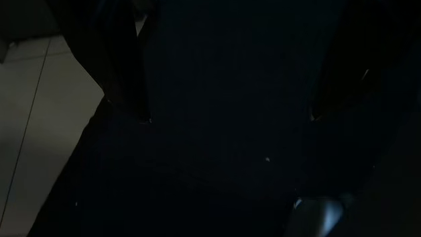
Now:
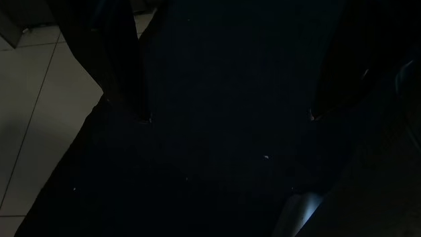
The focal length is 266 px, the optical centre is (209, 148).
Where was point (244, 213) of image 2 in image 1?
[250, 218]
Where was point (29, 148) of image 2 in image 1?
[25, 165]
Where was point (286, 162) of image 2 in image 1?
[288, 164]
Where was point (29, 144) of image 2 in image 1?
[24, 160]
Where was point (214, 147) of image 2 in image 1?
[215, 154]
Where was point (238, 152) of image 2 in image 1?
[240, 158]
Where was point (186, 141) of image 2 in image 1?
[187, 150]
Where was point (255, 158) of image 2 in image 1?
[257, 162]
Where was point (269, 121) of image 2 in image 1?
[268, 125]
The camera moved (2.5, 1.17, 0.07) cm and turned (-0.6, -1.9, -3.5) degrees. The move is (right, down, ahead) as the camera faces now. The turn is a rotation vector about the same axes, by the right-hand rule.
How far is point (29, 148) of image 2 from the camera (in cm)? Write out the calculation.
Match in image 1: (25, 165)
Lens distortion: small
With the camera's turn undone = (25, 165) rotated by (0.6, 1.9, 3.5) degrees = (37, 151)
Shift in x = 37 - 29 = 8 px, too small to triangulate
Depth ~ 86.5 cm
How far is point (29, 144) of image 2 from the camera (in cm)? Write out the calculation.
Match in image 1: (24, 160)
Lens distortion: small
With the camera's turn undone = (24, 160) rotated by (0.6, 1.9, 3.5) degrees = (37, 146)
Shift in x = 37 - 29 = 8 px, too small to triangulate
Depth ~ 87.3 cm
